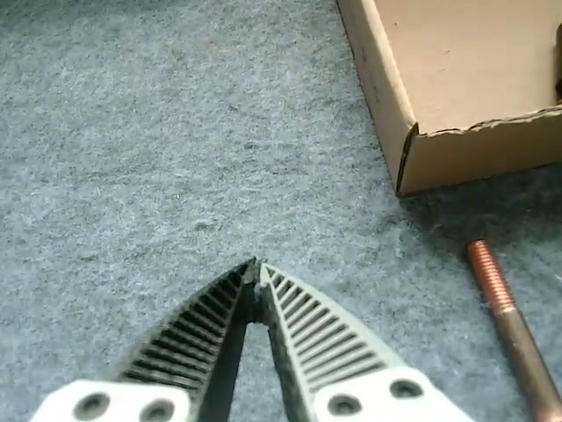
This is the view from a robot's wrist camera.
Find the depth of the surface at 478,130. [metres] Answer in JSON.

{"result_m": 0.133}

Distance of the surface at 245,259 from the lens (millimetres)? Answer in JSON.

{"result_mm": 180}

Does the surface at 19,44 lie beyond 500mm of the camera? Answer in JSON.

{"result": false}

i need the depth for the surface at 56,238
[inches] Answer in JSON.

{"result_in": 8.1}

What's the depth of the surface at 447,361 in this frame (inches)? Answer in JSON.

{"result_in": 5.8}

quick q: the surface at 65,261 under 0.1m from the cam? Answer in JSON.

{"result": false}

